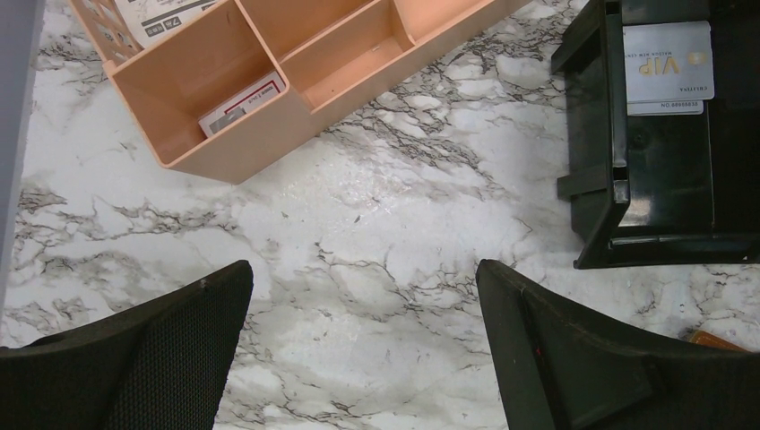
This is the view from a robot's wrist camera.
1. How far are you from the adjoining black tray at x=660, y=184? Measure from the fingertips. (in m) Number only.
0.246
